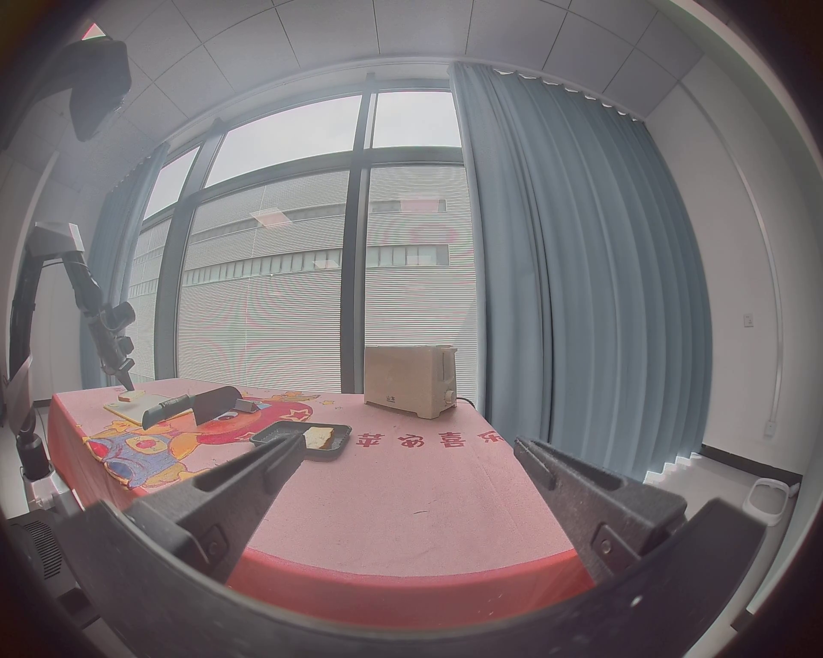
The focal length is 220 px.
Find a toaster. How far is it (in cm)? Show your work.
Position in the image: (416, 380)
Endpoints: (410, 346), (410, 411)
Size in pixels = 411 − 346 = 65 px
Actual size ≈ 14.8 cm
Distance from the camera = focal length × actual size ÷ size in pixels = 220 × 14.8 ÷ 65 = 50.1 cm
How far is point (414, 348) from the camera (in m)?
0.498
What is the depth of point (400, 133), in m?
1.118
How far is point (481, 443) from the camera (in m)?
0.339
